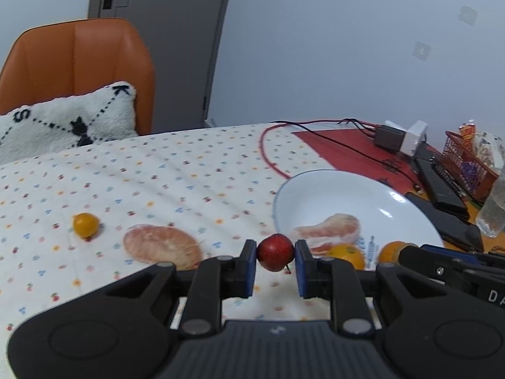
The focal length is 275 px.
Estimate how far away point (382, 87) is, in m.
0.850
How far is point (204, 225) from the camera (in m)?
0.274
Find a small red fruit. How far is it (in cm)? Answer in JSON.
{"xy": [274, 252], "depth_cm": 13.7}
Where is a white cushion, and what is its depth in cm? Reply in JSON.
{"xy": [59, 122], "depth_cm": 49.1}
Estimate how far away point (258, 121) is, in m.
1.464
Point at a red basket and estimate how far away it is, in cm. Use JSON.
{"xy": [464, 164], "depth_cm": 54.5}
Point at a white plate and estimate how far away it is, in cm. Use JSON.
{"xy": [327, 189], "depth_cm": 34.1}
